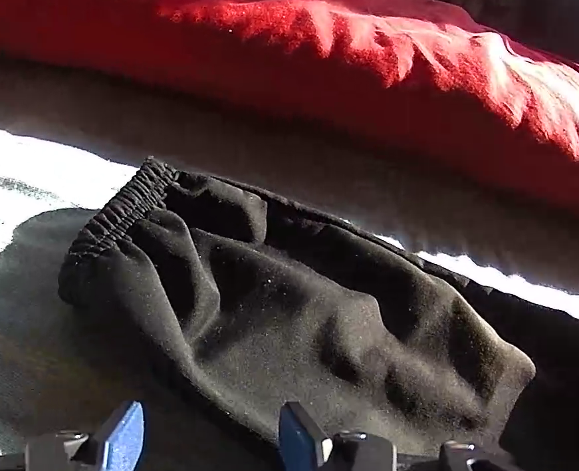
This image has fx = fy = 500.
I want to know how far point (203, 305) is from the camera. Measure in cm.
Answer:
Point (203, 305) is at a depth of 23.4 centimetres.
Is point (449, 152) in front of point (60, 223), as seen from the camera?
Answer:
no
Is it more than 50 centimetres from the camera to point (136, 191)?
Answer:
no
Give me the range from the camera to point (496, 205). Measure in cm.
Answer:
Point (496, 205) lies at roughly 42.8 centimetres from the camera.
Compute the depth of point (96, 201) in camera coordinates. Measure in cm.
Answer:
From where the picture was taken, point (96, 201) is about 28.5 centimetres away.
What distance separates point (496, 205) from point (254, 130), in cm?
Answer:
The distance separating point (496, 205) and point (254, 130) is roughly 22.6 centimetres.
For the log: distance between point (60, 223) and point (449, 152), in cm?
Answer:
The Euclidean distance from point (60, 223) to point (449, 152) measures 31.1 centimetres.
Measure the straight-line distance from point (136, 191) to point (96, 201). Measure in cm.
Answer:
Point (96, 201) lies at a distance from point (136, 191) of about 4.3 centimetres.
